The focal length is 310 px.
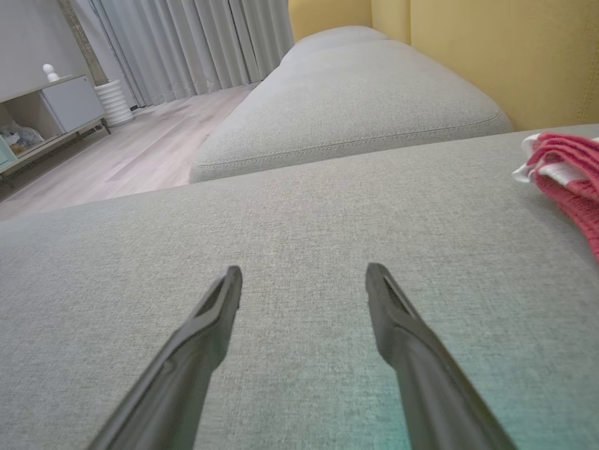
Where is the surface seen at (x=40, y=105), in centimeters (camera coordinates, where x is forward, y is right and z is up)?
(214.1, -179.7, 83.0)

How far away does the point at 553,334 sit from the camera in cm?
12.2

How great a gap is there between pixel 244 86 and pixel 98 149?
1600mm

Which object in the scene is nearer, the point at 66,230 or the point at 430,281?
the point at 430,281

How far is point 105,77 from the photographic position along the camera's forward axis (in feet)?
9.471

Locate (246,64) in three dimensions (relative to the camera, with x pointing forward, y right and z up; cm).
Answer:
(332.0, -55.3, 165.8)

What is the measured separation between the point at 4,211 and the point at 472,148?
2.213 metres

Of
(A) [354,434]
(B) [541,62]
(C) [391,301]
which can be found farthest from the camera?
(B) [541,62]

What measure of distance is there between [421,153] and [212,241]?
0.216 metres

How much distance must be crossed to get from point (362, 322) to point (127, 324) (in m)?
0.131

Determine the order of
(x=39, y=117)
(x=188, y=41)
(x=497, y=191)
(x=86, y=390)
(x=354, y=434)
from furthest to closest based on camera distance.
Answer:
(x=188, y=41)
(x=39, y=117)
(x=497, y=191)
(x=86, y=390)
(x=354, y=434)

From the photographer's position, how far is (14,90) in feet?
7.342

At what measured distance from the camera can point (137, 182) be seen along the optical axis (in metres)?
1.536

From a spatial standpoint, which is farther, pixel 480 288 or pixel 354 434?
pixel 480 288

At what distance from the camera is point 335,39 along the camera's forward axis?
66.98 inches

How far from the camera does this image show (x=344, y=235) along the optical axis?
0.199 m

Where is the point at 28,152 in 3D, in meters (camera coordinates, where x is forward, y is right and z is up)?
(1.978, -1.754, 0.468)

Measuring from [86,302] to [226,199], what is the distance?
0.142 metres

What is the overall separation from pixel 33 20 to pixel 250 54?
1.803m

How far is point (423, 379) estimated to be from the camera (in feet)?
0.204

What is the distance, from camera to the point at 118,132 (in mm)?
2669

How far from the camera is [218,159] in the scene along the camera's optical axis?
0.543 metres
